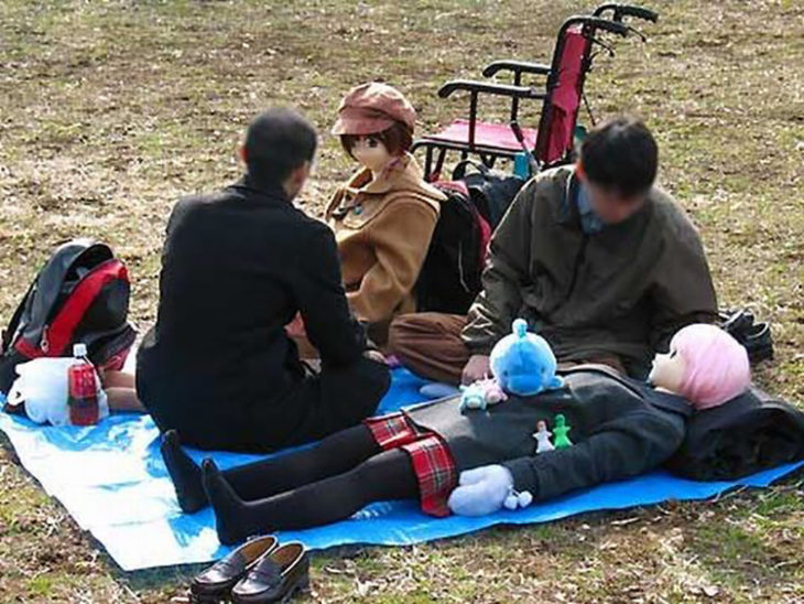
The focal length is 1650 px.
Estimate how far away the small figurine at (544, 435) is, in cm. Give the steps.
Endpoints: (539, 421), (545, 452)
True size ≈ 9.3 cm
Apparent size = √((545 − 539)² + (452 − 421)²) = 32 px
Depth = focal length × true size ÷ apparent size = 1650 × 9.3 ÷ 32 = 479.5 cm
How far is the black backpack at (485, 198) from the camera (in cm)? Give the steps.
Endpoints: (454, 168), (510, 205)
True size ≈ 25.4 cm
Apparent size = √((510 − 454)² + (205 − 168)²) = 67 px
Depth = focal length × true size ÷ apparent size = 1650 × 25.4 ÷ 67 = 625.5 cm
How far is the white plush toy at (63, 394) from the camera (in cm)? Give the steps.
Endpoints: (6, 397), (107, 396)
True size ≈ 33.0 cm
Apparent size = √((107 − 6)² + (397 − 396)²) = 101 px
Depth = focal length × true size ÷ apparent size = 1650 × 33.0 ÷ 101 = 539.1 cm
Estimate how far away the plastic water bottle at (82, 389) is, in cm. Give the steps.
Endpoints: (77, 344), (85, 425)
True size ≈ 26.7 cm
Apparent size = √((85 − 77)² + (425 − 344)²) = 81 px
Depth = focal length × true size ÷ apparent size = 1650 × 26.7 ÷ 81 = 543.9 cm
